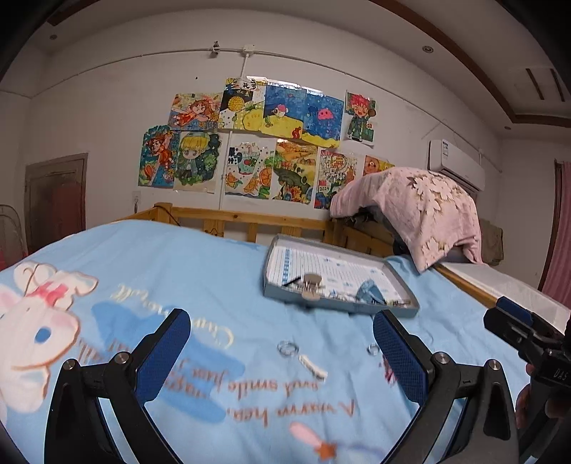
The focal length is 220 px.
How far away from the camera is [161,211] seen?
1.072m

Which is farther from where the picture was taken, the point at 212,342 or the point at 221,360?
the point at 212,342

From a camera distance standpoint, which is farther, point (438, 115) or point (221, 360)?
point (438, 115)

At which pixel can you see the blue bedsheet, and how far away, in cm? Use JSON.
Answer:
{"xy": [178, 271], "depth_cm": 35.3}

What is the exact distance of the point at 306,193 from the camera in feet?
4.278

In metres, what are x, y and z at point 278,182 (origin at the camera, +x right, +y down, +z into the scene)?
(-0.020, -0.390, 1.256)

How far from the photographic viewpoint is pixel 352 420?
0.178 m

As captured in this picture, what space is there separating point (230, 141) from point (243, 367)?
1.192 meters

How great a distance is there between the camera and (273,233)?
1.303m

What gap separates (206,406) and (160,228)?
39.9 centimetres

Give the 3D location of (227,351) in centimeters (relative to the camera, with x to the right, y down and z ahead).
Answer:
(-7.4, 14.0, 27.1)

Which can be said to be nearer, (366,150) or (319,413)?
(319,413)

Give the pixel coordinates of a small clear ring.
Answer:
(287,347)

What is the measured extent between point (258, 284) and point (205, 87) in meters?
1.252

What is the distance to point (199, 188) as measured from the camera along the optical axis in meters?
1.178

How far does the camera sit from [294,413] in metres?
0.186

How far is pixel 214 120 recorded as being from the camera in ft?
3.530

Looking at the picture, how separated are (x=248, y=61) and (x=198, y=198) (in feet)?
3.083

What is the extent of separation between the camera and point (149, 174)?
3.569ft
